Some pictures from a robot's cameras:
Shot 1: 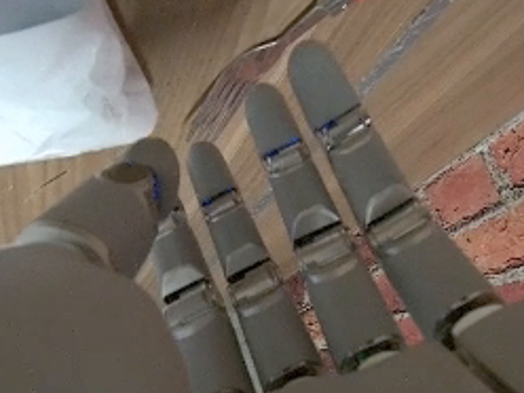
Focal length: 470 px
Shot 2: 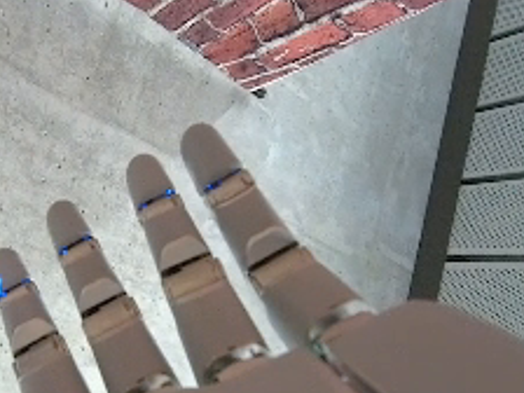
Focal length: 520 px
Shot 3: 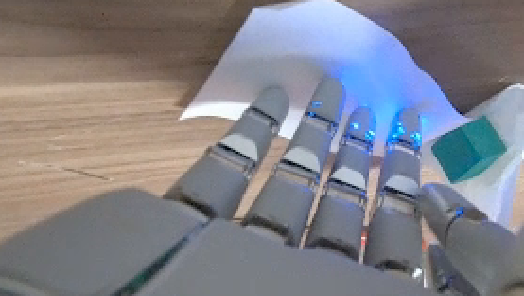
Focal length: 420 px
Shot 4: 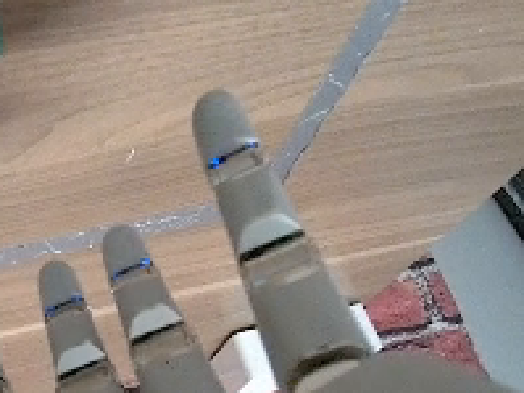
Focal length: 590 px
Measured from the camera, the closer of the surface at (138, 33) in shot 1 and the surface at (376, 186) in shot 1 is the surface at (376, 186) in shot 1.
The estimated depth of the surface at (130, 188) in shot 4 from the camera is 0.309 metres.
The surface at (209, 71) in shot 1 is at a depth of 0.248 metres.
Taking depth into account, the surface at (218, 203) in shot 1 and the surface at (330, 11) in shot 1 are 0.135 metres apart.
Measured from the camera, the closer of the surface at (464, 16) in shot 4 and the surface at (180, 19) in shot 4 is the surface at (180, 19) in shot 4.
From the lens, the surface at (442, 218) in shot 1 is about 0.588 metres away.
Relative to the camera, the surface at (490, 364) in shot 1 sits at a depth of 0.063 metres.
